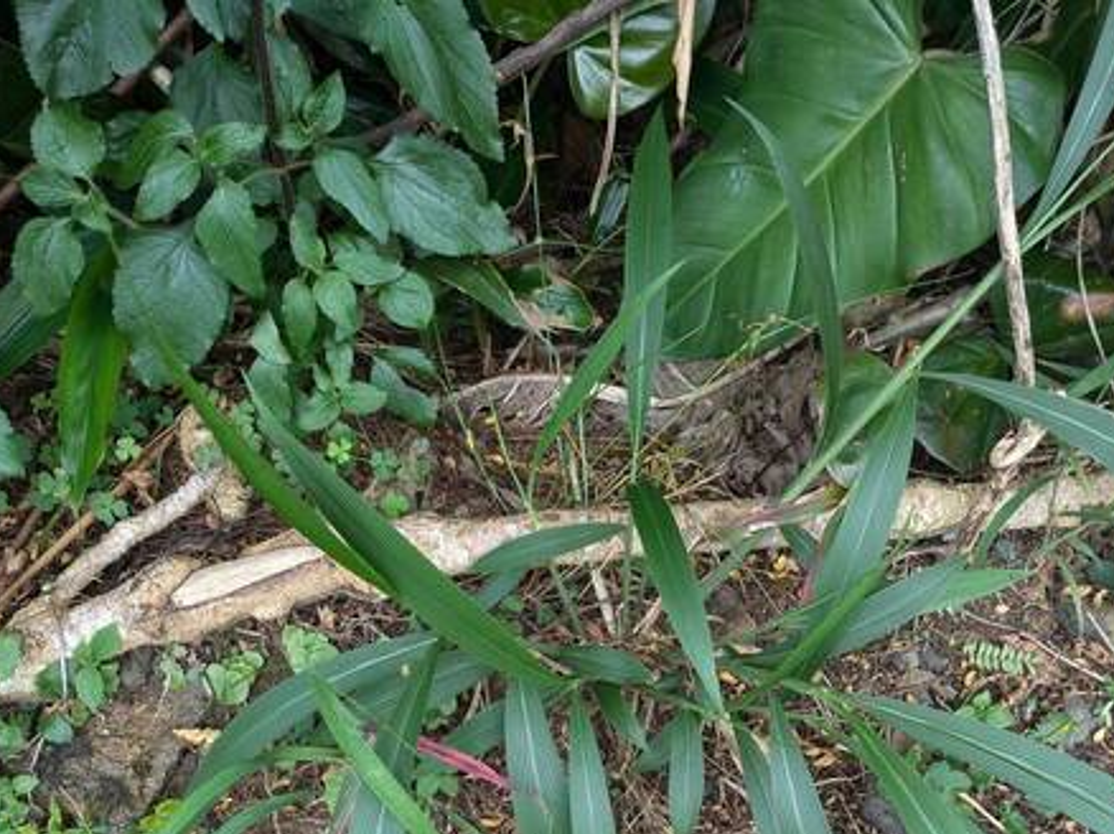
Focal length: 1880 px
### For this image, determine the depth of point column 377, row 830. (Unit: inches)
35.5 in.

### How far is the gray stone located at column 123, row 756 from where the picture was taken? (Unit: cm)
104.9 cm.

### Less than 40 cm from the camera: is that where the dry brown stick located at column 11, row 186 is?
No.

